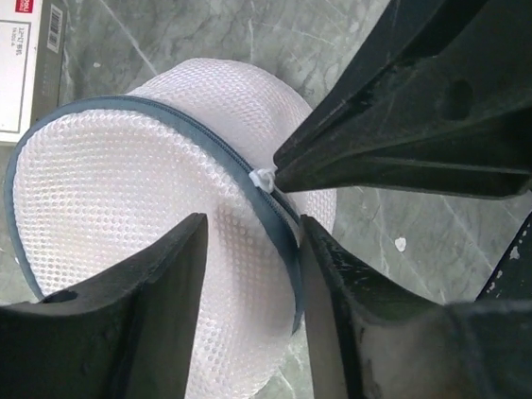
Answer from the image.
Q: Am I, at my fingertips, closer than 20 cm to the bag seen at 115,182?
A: yes
